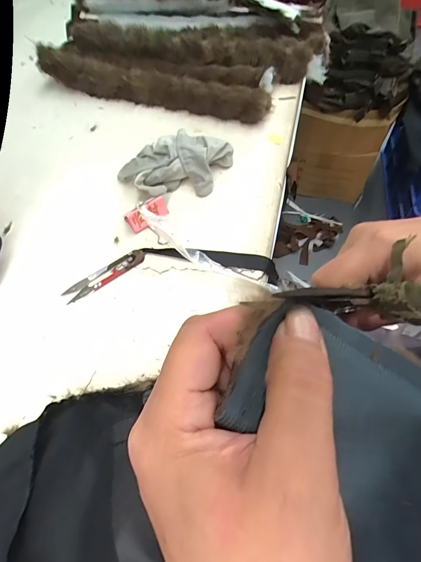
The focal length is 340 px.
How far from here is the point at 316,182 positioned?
1421 millimetres

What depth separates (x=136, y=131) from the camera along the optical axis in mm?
531

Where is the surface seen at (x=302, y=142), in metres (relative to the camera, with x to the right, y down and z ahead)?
(0.339, -0.511, 1.238)

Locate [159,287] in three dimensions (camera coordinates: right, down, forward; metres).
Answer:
(-0.057, 0.007, 0.381)

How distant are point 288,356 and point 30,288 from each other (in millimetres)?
367

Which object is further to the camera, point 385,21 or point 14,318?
point 385,21

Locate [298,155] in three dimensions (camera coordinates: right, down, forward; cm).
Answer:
(34.0, -48.7, 130.0)

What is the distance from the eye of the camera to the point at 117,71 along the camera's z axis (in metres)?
0.54

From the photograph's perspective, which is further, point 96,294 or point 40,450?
point 96,294

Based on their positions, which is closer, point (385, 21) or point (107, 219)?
point (107, 219)

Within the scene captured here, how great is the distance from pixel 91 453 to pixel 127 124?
48.7 cm

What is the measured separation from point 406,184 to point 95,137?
1.08 m

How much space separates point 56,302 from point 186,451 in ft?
1.05

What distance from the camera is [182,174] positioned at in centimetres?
43.8

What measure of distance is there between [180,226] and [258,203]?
0.10 m

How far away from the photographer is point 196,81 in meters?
0.52

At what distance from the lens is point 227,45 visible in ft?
1.80

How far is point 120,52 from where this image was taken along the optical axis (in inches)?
22.63

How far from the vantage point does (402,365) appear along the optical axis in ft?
0.42

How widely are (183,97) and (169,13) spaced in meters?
0.20

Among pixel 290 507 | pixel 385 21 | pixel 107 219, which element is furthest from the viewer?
pixel 385 21

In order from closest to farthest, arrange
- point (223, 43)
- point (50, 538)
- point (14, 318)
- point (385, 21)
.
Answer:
1. point (50, 538)
2. point (14, 318)
3. point (223, 43)
4. point (385, 21)

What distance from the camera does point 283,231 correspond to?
1.32 meters
